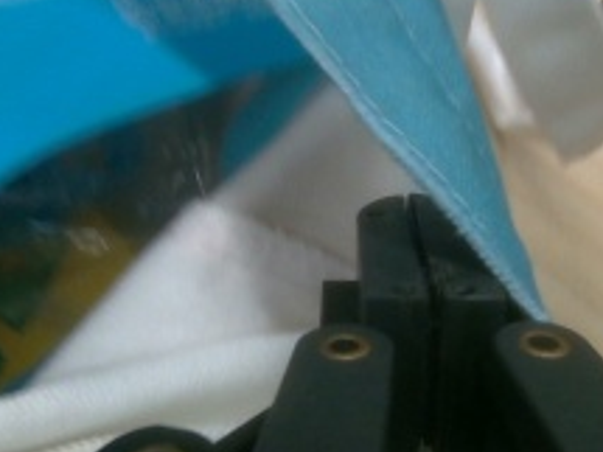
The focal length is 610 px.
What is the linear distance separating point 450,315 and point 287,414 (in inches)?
1.02

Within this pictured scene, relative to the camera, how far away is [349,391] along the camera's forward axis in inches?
2.51

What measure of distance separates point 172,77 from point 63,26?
0.024 metres

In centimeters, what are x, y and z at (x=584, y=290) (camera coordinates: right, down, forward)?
(9.5, 2.2, 19.8)

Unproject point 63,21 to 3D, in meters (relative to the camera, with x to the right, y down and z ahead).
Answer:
(-0.043, -0.037, 0.112)

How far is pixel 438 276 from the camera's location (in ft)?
0.265

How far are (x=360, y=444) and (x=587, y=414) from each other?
22mm

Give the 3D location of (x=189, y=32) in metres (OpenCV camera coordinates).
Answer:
(-0.020, -0.036, 0.113)

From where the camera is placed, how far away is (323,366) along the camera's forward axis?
0.223ft

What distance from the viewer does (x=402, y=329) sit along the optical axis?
7.7 cm

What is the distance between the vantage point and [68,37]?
0.359 ft

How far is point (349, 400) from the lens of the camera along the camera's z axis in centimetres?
6.2

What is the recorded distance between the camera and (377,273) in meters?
0.083

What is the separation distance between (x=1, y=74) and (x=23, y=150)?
1.9cm

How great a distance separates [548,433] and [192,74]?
0.260 ft

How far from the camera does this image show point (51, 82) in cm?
10.2

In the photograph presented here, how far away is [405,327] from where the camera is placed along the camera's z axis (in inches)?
3.05

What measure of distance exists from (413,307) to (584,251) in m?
0.153
